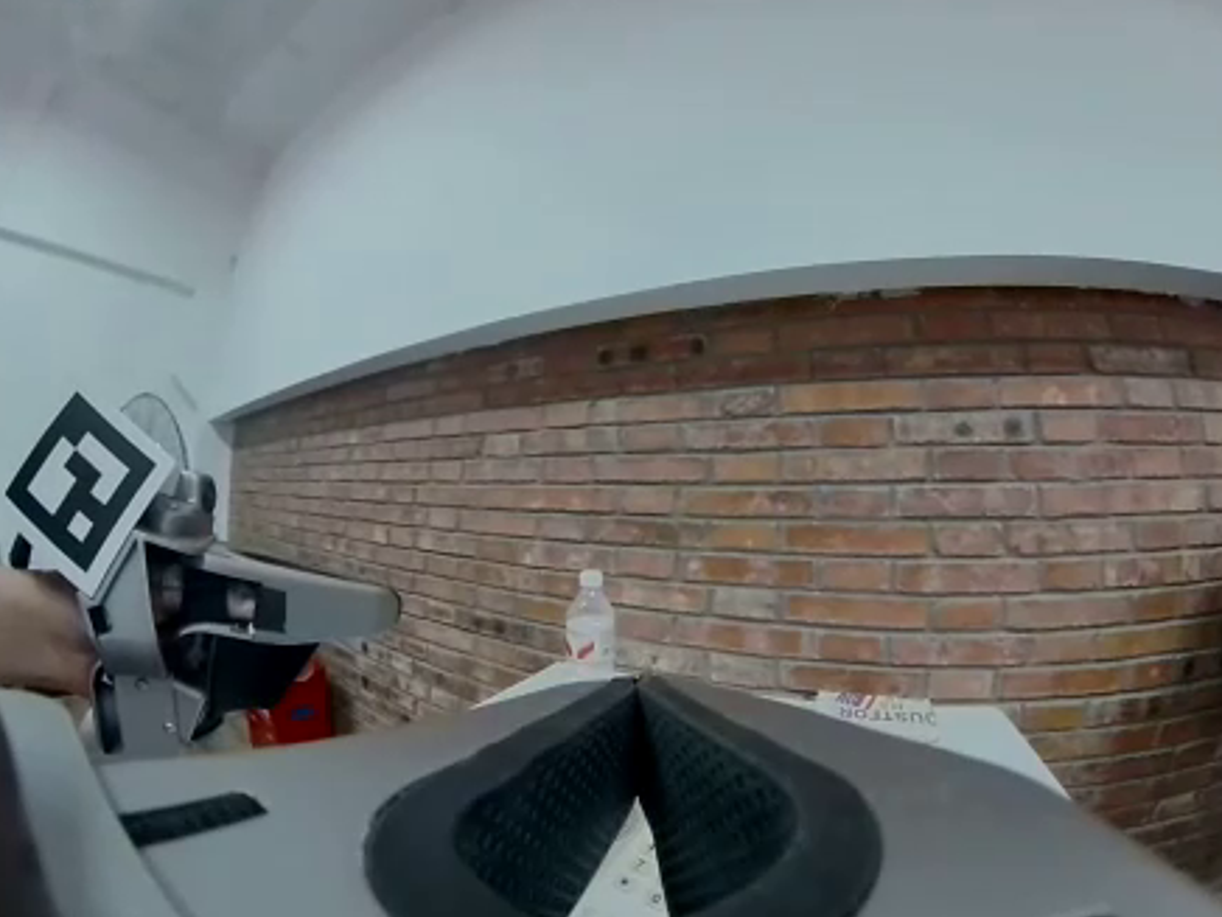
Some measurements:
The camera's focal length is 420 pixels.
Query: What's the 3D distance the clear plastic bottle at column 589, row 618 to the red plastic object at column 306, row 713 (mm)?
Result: 1214 millimetres
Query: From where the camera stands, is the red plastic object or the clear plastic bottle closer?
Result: the clear plastic bottle
